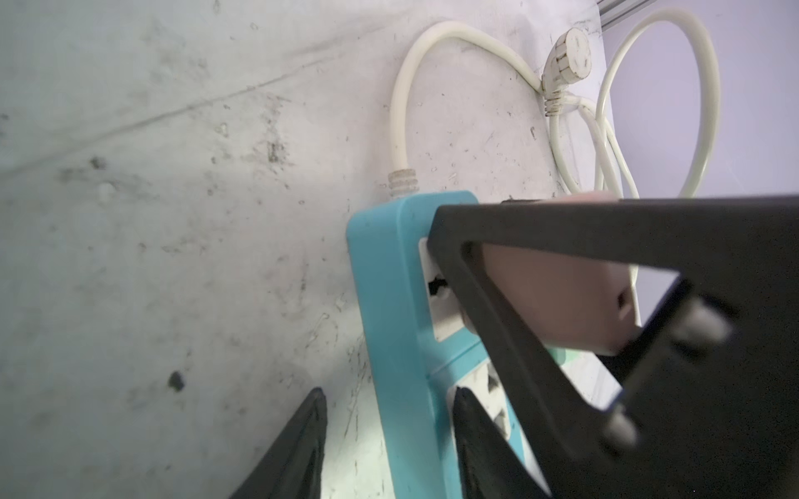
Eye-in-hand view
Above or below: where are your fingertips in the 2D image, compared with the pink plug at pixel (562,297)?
Below
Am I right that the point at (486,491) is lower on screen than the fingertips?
Yes
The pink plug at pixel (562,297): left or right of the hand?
Right
